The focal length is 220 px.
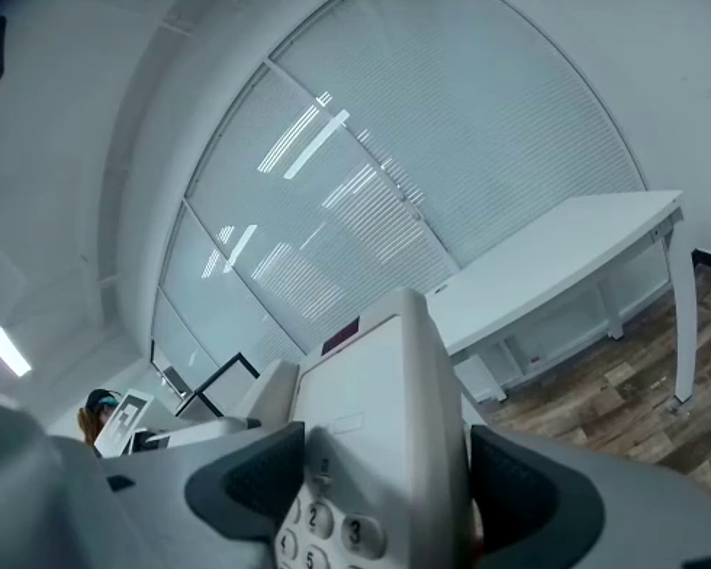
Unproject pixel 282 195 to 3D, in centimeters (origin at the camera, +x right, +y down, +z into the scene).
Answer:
(-41.9, -50.9, 121.0)

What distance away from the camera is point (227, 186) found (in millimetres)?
1340

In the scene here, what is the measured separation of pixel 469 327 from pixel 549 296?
18.9cm

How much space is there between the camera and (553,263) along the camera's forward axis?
40.9 cm

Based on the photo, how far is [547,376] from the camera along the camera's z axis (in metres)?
0.85

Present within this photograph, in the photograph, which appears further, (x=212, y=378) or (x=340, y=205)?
(x=212, y=378)

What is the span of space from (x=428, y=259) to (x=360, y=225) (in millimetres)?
377

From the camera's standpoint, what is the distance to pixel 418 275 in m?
1.06

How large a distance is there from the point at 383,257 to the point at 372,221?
189mm

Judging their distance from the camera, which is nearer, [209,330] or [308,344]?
[308,344]

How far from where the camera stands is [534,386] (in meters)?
0.87

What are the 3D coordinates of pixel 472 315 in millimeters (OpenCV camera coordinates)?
(294, 75, 502)

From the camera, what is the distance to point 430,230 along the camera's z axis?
3.152ft

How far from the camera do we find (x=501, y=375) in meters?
1.01

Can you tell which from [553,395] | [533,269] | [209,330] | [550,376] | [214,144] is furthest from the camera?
[209,330]

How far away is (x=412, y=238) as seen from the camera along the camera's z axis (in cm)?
102.3

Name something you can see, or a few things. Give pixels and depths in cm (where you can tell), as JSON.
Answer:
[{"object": "white table", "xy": [570, 254], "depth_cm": 37.7}, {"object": "white telephone", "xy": [372, 434]}]

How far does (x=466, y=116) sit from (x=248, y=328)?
1887 millimetres
